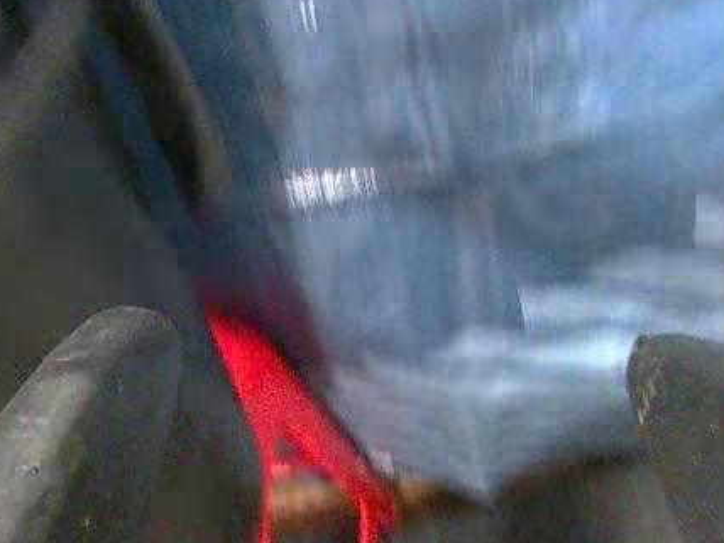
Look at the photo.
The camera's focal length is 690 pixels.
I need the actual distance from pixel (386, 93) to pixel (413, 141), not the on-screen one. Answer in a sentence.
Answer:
The Euclidean distance from pixel (386, 93) to pixel (413, 141) measures 0.032 m.
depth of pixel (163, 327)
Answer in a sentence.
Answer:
Pixel (163, 327) has a depth from the camera of 0.094 m.
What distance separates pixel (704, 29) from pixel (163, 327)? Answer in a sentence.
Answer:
Going straight from pixel (704, 29) to pixel (163, 327) covers 0.345 m.
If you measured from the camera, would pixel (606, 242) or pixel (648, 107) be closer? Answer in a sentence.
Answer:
Pixel (606, 242) and pixel (648, 107) differ in depth, and the closer of them is pixel (648, 107).
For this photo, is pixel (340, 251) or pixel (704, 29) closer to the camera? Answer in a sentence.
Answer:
Of pixel (340, 251) and pixel (704, 29), the camera is closer to pixel (704, 29).
